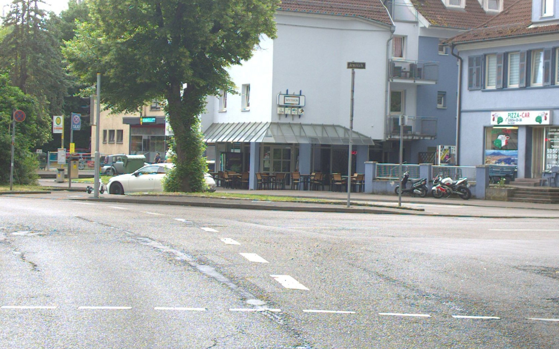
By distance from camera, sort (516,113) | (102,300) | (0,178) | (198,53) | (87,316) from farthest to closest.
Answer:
(516,113) > (0,178) > (198,53) > (102,300) > (87,316)

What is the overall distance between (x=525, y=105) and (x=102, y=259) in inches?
1524

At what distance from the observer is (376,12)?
58.9m

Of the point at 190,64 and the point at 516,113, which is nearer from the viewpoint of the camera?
the point at 190,64

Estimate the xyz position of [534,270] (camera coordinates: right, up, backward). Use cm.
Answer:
(366, -137, -1662)

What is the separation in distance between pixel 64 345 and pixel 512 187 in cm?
4184

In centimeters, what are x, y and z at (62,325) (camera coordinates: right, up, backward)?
(-185, -128, -981)

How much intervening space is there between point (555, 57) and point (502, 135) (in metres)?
5.42

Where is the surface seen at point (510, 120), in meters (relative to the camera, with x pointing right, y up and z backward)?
(10.43, 2.42, -52.40)

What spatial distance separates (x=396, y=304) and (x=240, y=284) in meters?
2.09

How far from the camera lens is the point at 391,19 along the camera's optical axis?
58.6 meters

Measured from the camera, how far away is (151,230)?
842 inches

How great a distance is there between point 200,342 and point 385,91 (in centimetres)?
5044

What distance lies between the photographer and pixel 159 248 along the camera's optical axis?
17641mm

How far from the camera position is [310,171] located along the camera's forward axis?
57771 millimetres

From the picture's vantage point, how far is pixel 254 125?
59.1m

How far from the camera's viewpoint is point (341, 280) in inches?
550

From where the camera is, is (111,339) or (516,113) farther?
(516,113)

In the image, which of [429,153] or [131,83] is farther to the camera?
[429,153]

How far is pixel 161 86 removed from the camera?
127 ft

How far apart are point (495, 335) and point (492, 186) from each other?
39.6m

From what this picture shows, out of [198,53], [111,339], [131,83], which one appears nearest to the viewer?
[111,339]

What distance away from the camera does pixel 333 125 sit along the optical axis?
58.0m
